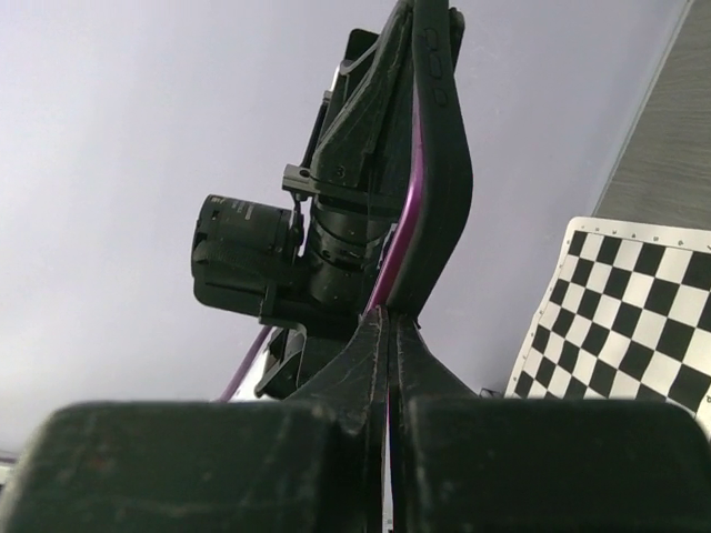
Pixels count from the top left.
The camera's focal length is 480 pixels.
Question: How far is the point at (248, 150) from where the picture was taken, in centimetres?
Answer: Estimated at 65.8 centimetres.

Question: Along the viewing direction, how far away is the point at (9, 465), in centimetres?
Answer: Its depth is about 73.6 centimetres.

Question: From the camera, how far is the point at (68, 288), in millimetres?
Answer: I'd say 690 millimetres.

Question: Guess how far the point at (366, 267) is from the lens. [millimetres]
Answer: I'd estimate 285 millimetres.

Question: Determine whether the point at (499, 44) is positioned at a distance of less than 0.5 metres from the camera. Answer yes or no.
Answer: No

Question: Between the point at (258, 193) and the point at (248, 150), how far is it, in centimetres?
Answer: Best guess: 5.9 centimetres.

